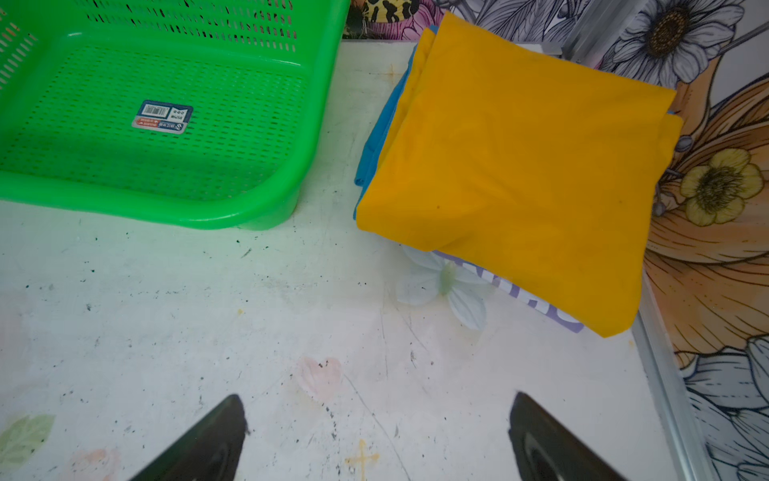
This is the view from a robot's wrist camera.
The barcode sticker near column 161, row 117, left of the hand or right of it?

left

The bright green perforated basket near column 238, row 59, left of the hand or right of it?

left

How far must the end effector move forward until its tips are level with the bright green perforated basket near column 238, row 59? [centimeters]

31.0

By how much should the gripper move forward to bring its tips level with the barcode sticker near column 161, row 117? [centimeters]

25.1

